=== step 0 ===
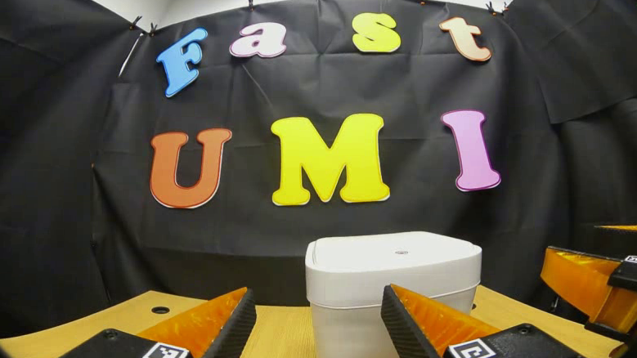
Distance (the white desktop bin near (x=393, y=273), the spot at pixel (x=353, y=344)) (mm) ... 93
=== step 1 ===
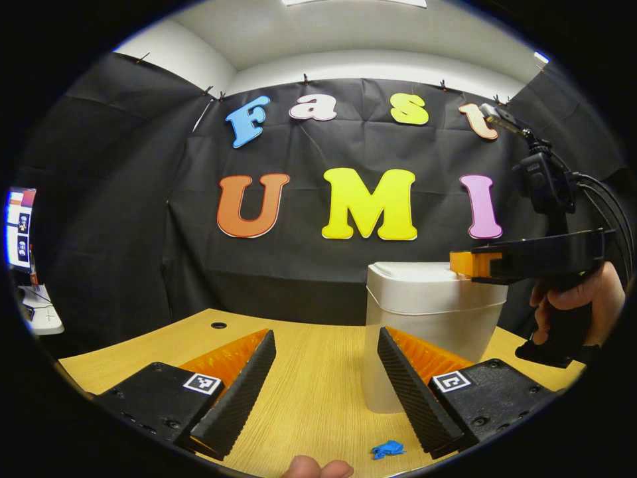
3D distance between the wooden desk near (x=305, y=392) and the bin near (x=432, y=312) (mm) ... 286
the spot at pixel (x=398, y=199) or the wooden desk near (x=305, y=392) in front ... wooden desk near (x=305, y=392)
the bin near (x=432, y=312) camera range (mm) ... 186
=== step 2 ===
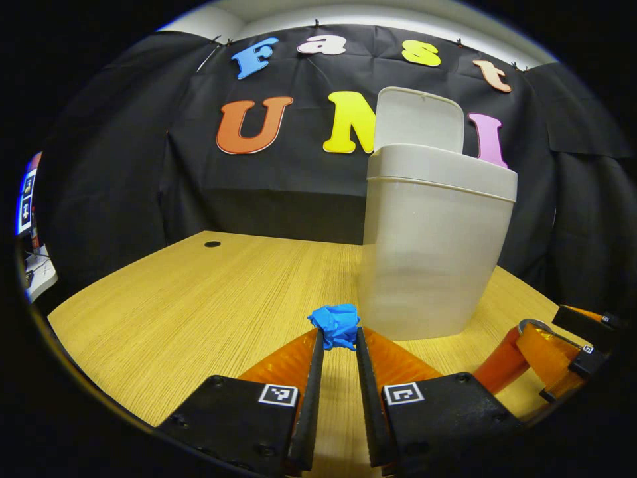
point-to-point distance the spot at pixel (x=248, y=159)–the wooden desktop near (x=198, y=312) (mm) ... 571
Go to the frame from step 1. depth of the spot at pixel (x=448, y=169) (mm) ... 669
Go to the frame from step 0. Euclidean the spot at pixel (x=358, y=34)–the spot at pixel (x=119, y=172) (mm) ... 980
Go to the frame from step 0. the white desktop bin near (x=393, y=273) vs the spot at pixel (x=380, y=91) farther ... spot at pixel (x=380, y=91)
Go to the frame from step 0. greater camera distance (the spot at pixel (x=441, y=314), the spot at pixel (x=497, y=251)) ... spot at pixel (x=497, y=251)
